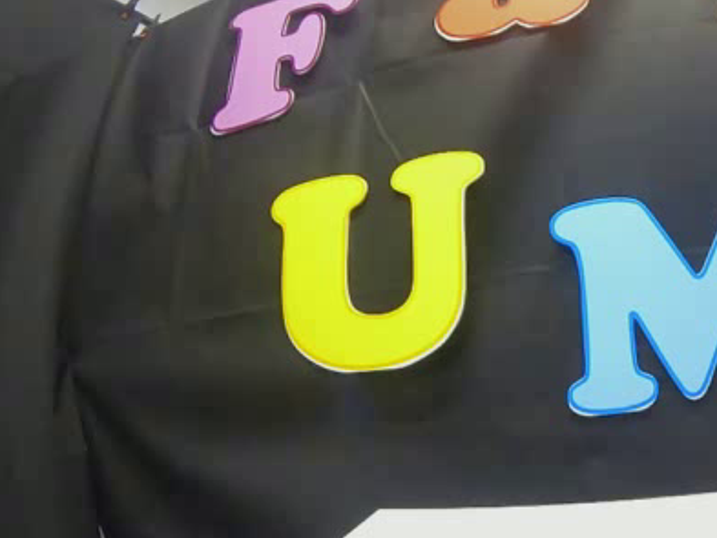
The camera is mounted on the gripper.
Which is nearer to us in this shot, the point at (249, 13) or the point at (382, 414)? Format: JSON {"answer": "point at (382, 414)"}
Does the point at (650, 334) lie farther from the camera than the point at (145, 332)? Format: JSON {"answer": false}
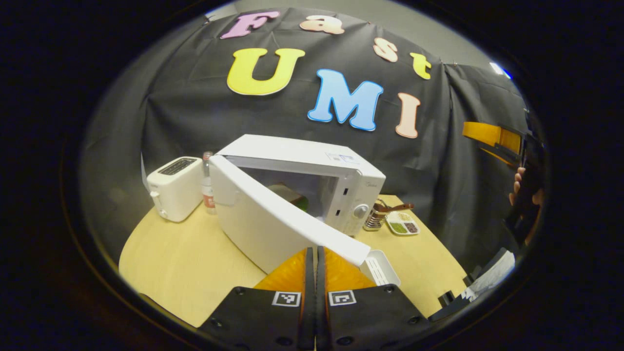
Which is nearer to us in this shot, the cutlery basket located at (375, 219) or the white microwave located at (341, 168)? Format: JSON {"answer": "white microwave"}
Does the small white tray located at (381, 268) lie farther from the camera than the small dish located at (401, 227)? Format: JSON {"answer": false}
